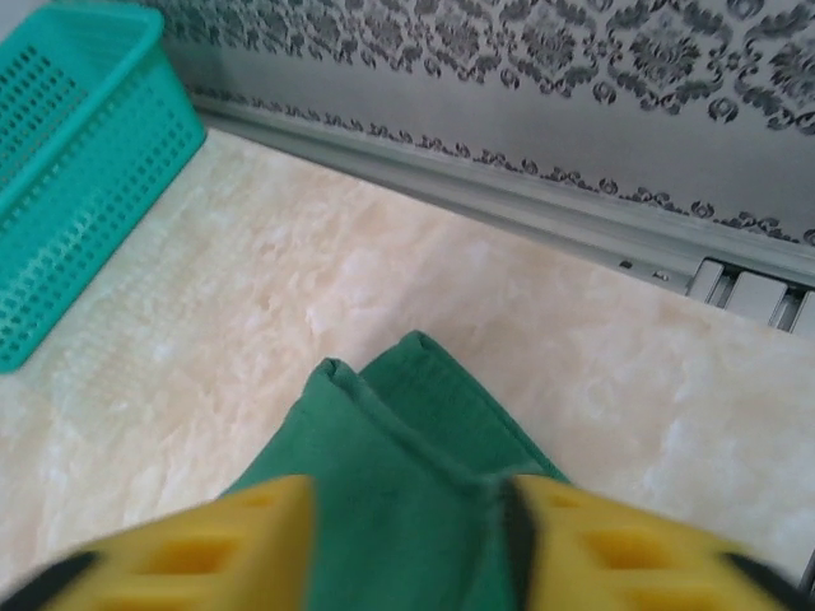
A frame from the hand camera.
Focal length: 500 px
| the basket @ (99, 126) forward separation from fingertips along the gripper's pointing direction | 35 centimetres |
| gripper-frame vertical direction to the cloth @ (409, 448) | down |
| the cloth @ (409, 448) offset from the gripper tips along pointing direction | 13 centimetres |
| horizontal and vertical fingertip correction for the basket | 24 centimetres to the left and 3 centimetres up |
